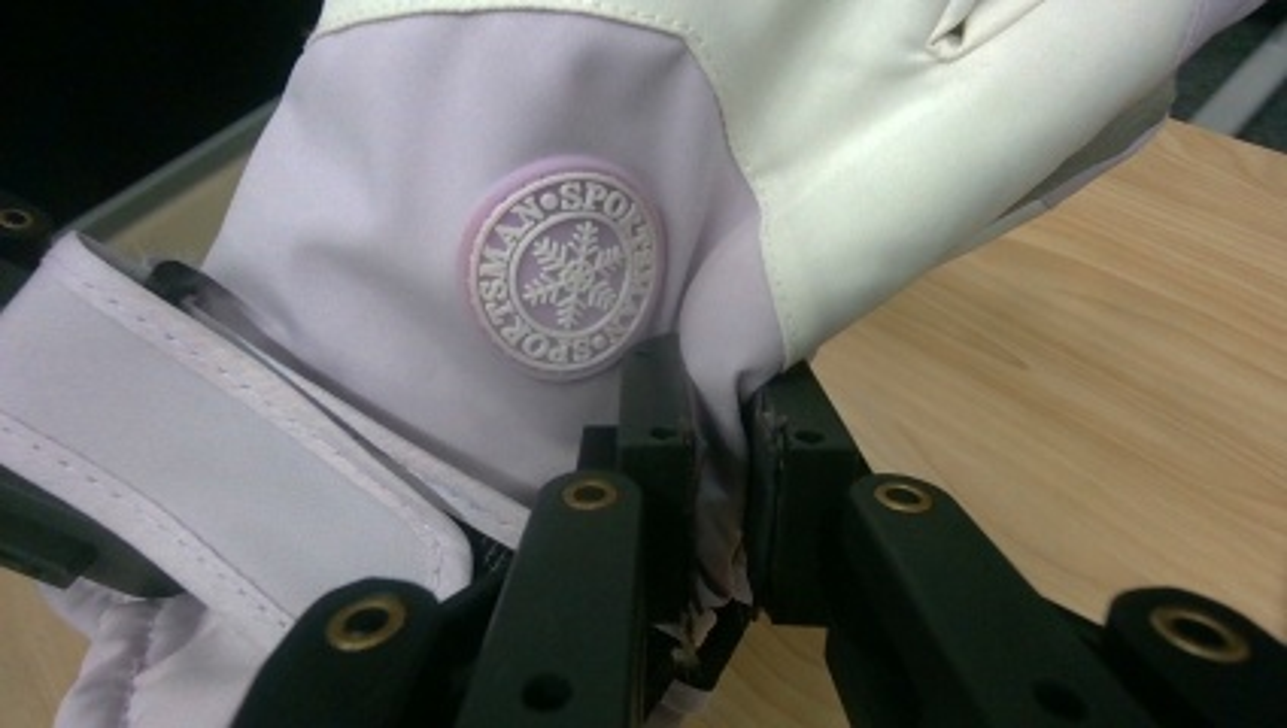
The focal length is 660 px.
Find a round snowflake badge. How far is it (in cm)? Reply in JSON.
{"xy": [563, 274], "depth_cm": 9.0}
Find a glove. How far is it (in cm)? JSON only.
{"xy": [377, 195], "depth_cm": 8.7}
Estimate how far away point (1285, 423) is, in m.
0.251
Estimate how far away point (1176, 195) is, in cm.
32.0
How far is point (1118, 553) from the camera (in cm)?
23.3
